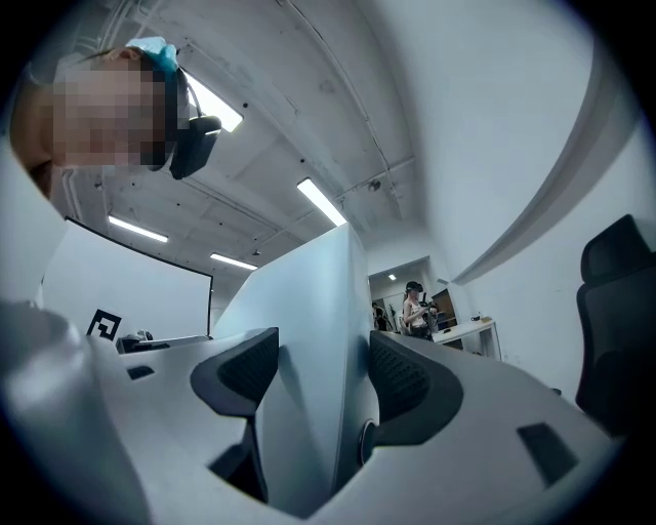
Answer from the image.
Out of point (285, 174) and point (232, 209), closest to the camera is point (285, 174).
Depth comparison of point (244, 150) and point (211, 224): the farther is point (211, 224).
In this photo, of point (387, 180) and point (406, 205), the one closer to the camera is point (387, 180).
